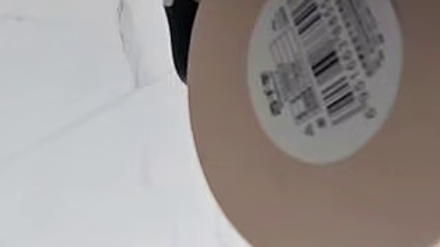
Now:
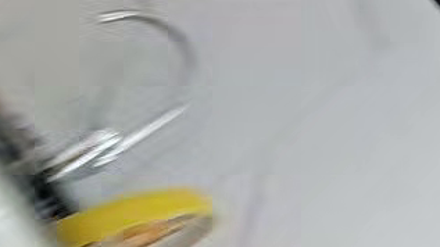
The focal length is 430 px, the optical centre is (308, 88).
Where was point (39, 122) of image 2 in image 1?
out of view
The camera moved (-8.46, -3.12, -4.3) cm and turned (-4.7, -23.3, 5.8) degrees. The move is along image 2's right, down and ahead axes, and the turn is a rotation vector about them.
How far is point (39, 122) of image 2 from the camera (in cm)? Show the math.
In image 1: out of view, so can't triangulate
Depth ≈ 71.8 cm
